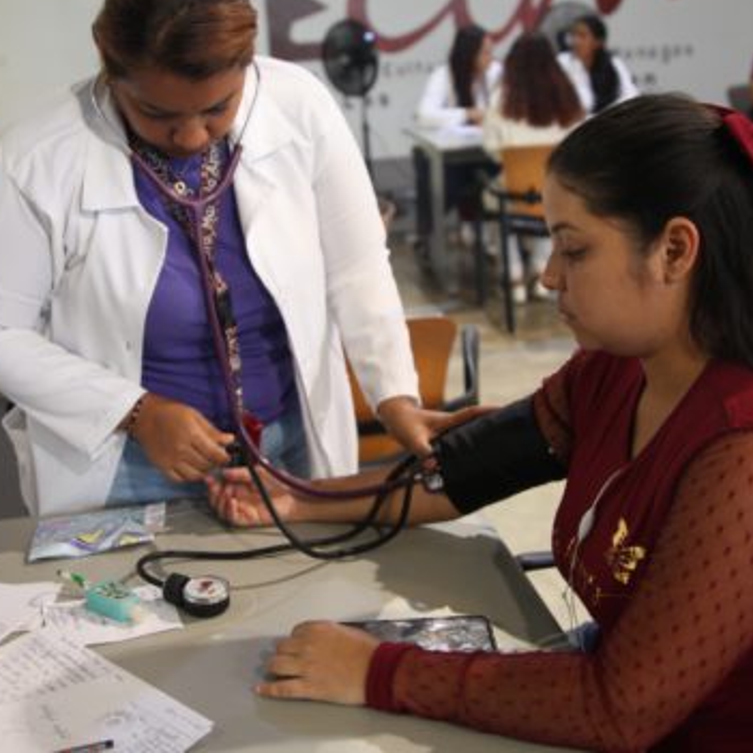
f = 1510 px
Prompt: Give the depth of the purple blouse relative to the camera.
A: 1.81 metres
B: 0.92 metres
C: 0.47 metres
D: 0.24 metres
Response: A

Prompt: how far away is the white lab coat seen at <110, 260> from the camera in this shot
A: 0.83 metres
B: 1.76 metres
Response: B

Prompt: Check whether the distance from the camera to the smartphone is below 2 metres.
A: No
B: Yes
Response: B

Prompt: Please estimate how far the blood pressure cuff seen at <496, 458> lies from point <179, 166>.
A: 2.20 metres
B: 0.51 metres
C: 1.06 metres
D: 0.25 metres
Response: B

Prompt: Estimate, in the real 3D scene, the distance from the purple blouse seen at <189, 318> to the smartphone seen at <434, 631>.
A: 0.32 metres
B: 0.51 metres
C: 0.20 metres
Response: B

